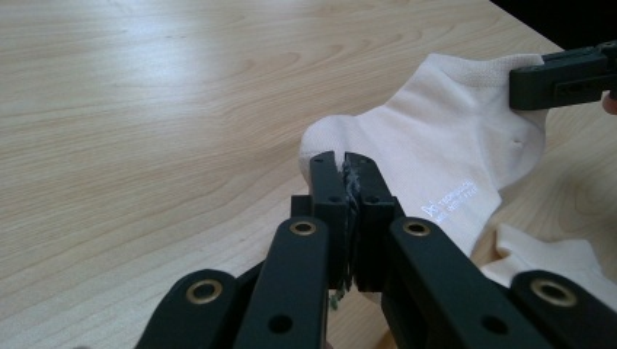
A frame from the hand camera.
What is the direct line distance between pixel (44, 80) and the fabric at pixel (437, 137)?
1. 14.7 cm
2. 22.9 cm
2
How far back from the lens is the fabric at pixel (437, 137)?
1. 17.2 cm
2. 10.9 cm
1
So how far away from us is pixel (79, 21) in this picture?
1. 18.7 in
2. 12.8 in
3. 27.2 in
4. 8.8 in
4
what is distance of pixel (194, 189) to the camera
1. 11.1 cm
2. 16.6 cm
2
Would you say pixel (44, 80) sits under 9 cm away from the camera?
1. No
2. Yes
1
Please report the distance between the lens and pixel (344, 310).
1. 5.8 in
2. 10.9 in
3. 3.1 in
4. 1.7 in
1
